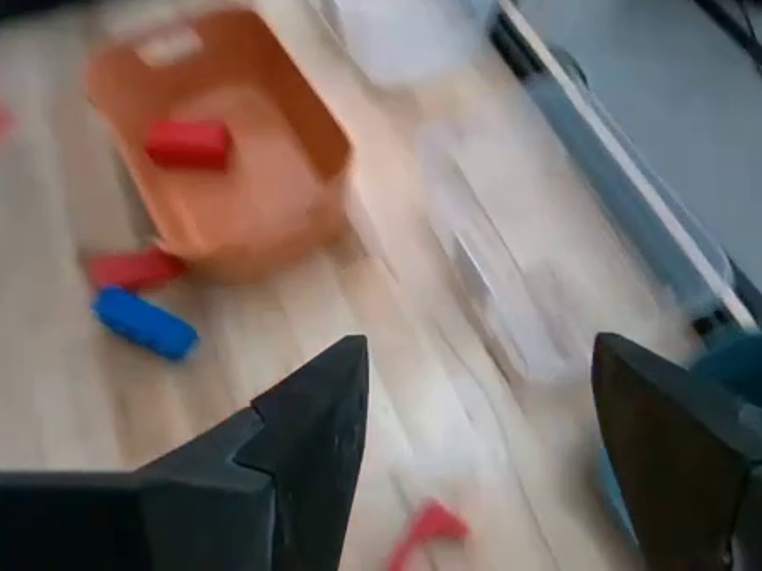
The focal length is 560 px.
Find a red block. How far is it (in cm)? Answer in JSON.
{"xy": [185, 144], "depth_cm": 42.8}
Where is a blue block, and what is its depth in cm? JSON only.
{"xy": [132, 317], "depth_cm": 36.6}
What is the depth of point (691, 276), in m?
0.397
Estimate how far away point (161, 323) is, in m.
0.366
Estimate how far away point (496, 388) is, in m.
0.386
